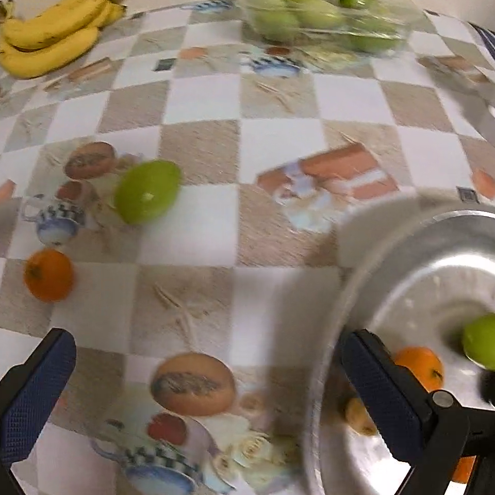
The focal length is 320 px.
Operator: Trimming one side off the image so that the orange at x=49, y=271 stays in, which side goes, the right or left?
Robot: right
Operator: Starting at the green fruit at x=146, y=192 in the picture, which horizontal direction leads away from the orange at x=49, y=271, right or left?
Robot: right
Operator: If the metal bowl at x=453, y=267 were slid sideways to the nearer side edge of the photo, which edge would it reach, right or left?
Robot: right
